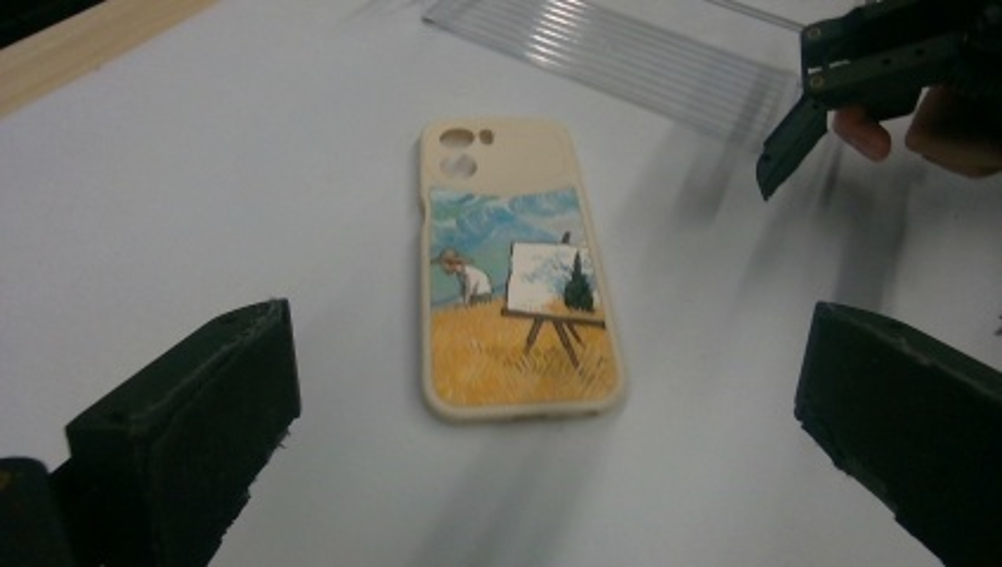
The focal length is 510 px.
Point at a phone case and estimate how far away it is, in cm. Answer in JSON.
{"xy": [523, 360], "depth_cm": 20.2}
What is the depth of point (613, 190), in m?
0.275
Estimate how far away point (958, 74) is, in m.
0.190
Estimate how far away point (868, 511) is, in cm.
19.3
